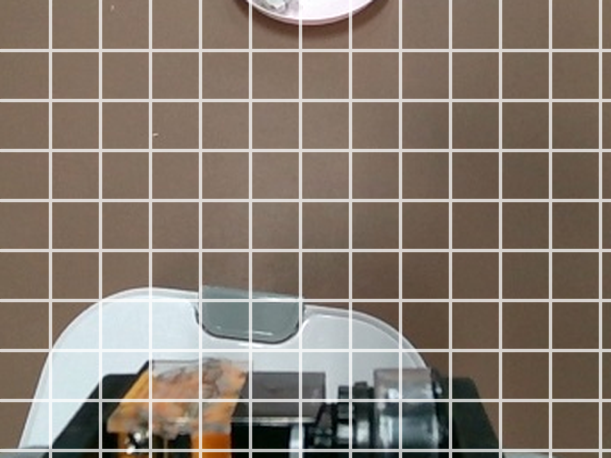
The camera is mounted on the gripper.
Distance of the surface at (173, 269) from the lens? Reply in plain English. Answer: Somewhere near 0.604 meters.
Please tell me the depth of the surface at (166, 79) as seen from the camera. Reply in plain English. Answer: Estimated at 0.678 meters.
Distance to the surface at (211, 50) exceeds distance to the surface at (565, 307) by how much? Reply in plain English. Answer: It's 0.110 meters deeper.
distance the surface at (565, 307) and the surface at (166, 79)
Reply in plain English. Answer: It's about 0.427 meters.
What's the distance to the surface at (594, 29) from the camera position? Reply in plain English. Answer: I'd estimate 0.688 meters.
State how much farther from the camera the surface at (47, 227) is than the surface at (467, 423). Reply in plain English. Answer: By about 0.486 meters.
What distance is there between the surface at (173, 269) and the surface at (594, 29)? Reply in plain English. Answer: Approximately 0.485 meters.
